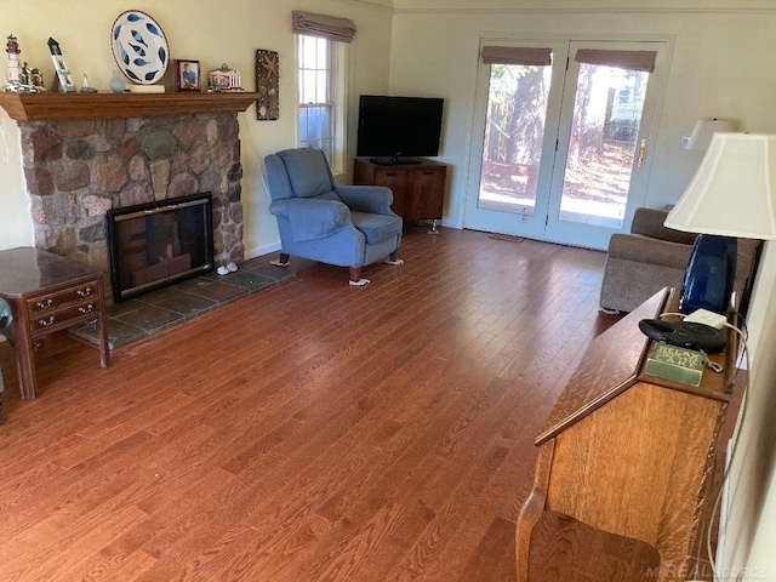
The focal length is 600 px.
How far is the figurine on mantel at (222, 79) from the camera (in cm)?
444.5
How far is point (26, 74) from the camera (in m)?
3.230
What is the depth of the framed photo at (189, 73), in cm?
418.8
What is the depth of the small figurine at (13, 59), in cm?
314.8
